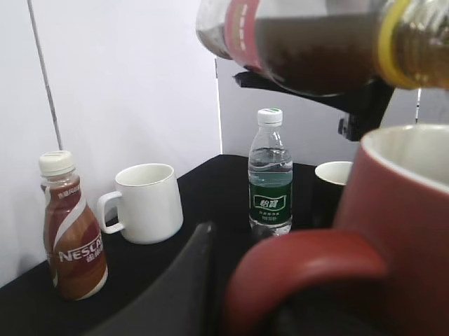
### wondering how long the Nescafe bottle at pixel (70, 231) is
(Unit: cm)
That's around 16.3 centimeters.

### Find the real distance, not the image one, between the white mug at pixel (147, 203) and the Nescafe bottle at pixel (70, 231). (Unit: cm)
Somewhere around 11.9 centimeters.

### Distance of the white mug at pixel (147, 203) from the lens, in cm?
Roughly 46.4 centimeters.

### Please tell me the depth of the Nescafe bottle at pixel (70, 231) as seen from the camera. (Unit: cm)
About 36.0 centimeters.

